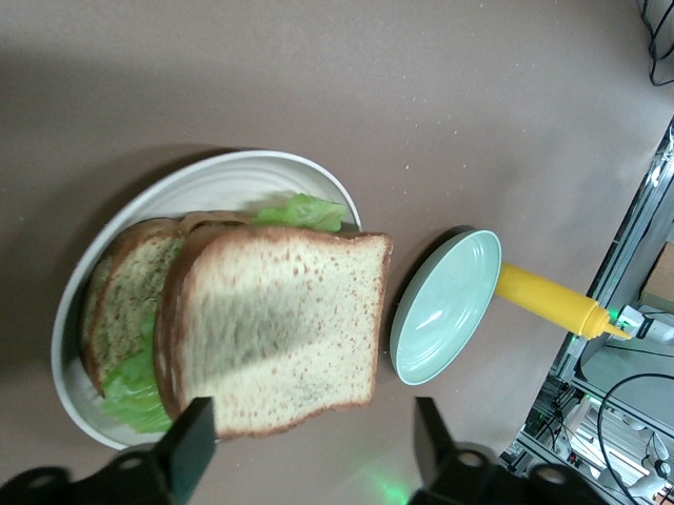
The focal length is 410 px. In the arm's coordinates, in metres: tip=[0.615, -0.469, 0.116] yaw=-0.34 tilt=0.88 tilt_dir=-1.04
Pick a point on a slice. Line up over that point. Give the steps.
Slice: pixel (270, 318)
Spot straight below the gripper: (249, 346)
Offset right in the picture: about 0.014 m
Offset up in the picture: about 0.009 m
Picture right, in the arm's axes = (cos(yaw), sin(yaw)) = (cos(-0.34), sin(-0.34)) = (0.943, -0.333)
Picture up, in the arm's axes = (-sin(yaw), cos(yaw)) = (0.333, 0.943)
Move = offset right * picture right + offset up * picture up = 0.014 * (0.943, -0.333) + 0.009 * (0.333, 0.943) = (0.016, 0.004) m
Goal = tip + move = (0.615, -0.469) + (0.016, 0.004) = (0.631, -0.465) m
Distance to move = sqrt(0.016^2 + 0.004^2) = 0.016 m
Lined up already (within 0.02 m)? 0.016 < 0.02, so yes
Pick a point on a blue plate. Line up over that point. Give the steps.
Blue plate: pixel (448, 295)
Spot straight below the gripper: (249, 346)
Offset right in the picture: about 0.288 m
Offset up in the picture: about -0.173 m (measured parallel to the ground, though from here the point appears above the landing spot)
Picture right, in the arm's axes = (cos(yaw), sin(yaw)) = (cos(-0.34), sin(-0.34)) = (0.943, -0.333)
Picture up, in the arm's axes = (-sin(yaw), cos(yaw)) = (0.333, 0.943)
Move = offset right * picture right + offset up * picture up = 0.288 * (0.943, -0.333) + (-0.173) * (0.333, 0.943) = (0.214, -0.259) m
Goal = tip + move = (0.615, -0.469) + (0.214, -0.259) = (0.829, -0.728) m
Distance to move = sqrt(0.214^2 + (-0.259)^2) = 0.336 m
Lined up already (within 0.02 m)? 0.336 >= 0.02, so no
